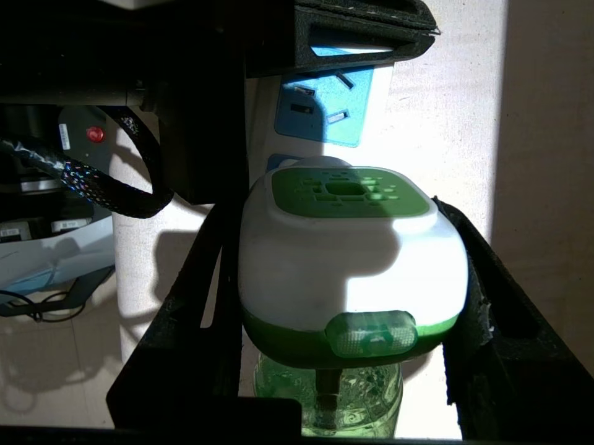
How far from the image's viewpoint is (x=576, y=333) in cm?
23.9

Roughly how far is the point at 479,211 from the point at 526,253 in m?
0.041

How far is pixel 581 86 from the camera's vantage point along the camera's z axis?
21.8cm

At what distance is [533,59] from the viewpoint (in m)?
0.212

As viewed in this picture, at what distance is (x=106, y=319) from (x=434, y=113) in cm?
99.8

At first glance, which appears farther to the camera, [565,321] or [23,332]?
[23,332]

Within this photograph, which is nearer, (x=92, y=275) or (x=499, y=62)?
(x=499, y=62)

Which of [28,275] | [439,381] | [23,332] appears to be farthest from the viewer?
[23,332]

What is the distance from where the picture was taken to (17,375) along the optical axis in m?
0.994

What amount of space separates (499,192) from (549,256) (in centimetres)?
5.2

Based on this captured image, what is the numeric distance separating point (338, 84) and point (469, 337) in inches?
5.88

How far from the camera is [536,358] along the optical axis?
0.230ft

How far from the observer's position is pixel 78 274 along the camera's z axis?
0.737 meters

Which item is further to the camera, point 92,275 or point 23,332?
point 23,332

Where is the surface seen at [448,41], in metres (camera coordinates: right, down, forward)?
(0.079, -0.094, 0.205)

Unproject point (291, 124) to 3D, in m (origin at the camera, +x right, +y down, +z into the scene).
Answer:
(-0.002, -0.049, 0.200)

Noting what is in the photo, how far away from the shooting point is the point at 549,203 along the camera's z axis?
22.5 cm

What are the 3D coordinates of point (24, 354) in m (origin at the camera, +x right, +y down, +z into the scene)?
(-0.671, 0.326, 0.989)

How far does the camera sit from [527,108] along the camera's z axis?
0.707 feet

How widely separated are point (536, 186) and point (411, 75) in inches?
3.79

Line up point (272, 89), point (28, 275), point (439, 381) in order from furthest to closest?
point (28, 275) → point (439, 381) → point (272, 89)

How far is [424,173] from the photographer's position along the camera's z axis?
213mm

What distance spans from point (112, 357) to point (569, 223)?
105.3cm
